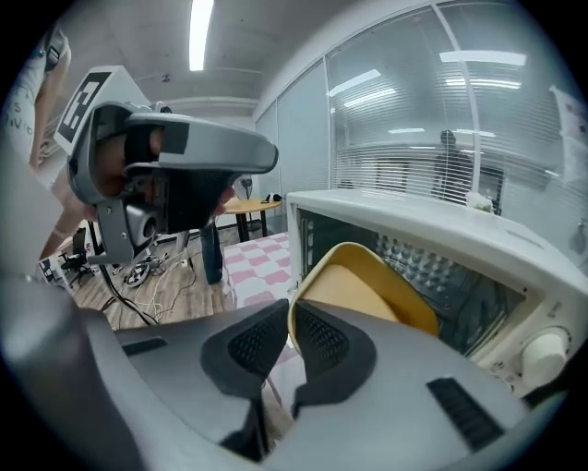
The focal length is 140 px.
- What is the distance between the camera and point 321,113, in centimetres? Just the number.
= 106.1
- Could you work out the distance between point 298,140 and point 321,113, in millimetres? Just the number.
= 466
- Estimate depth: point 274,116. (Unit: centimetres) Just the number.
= 176.7
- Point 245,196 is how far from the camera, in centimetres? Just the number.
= 282.0
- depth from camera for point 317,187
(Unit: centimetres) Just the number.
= 143.0
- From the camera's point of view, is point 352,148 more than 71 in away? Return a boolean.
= false
